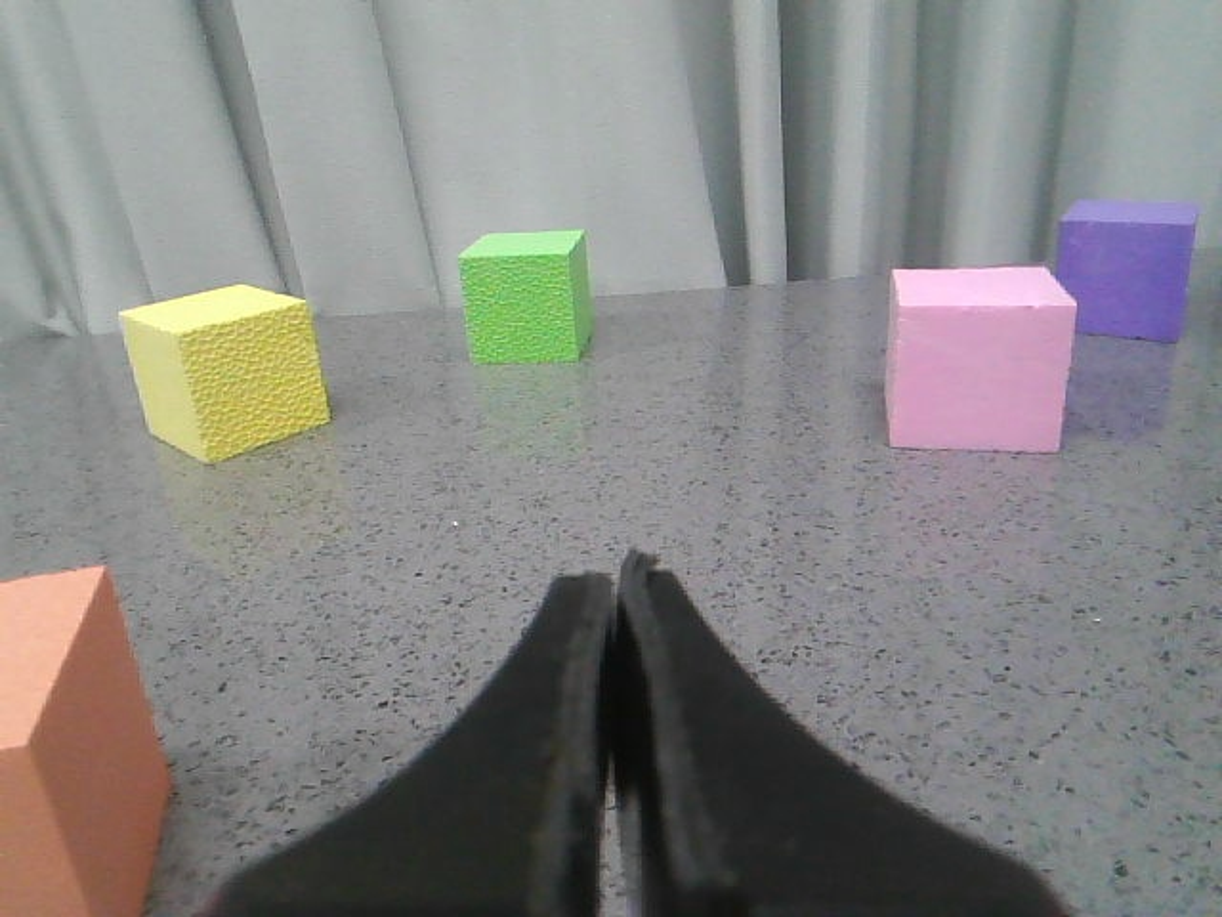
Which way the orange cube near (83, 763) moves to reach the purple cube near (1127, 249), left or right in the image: right.
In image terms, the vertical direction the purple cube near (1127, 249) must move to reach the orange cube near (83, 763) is down.
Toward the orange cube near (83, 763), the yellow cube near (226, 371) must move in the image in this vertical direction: down.
